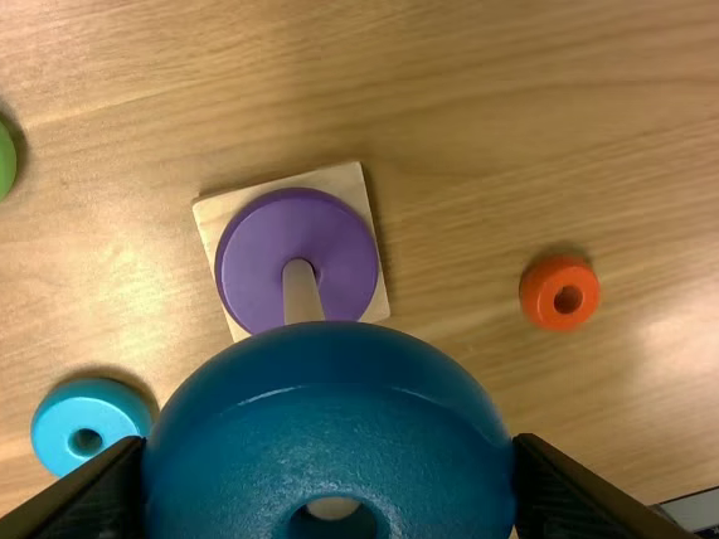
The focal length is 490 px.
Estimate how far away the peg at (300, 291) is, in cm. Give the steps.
Physical size ~ 1.3 cm
Endpoints: (284, 292), (318, 290)
Apparent size = sqrt((318 - 284)**2 + (292 - 290)**2) = 34 px
Distance = focal length * physical size / apparent size = 490 * 1.3 / 34 = 18.7 cm
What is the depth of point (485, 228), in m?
0.275
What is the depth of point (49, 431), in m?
0.260
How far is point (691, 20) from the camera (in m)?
0.253
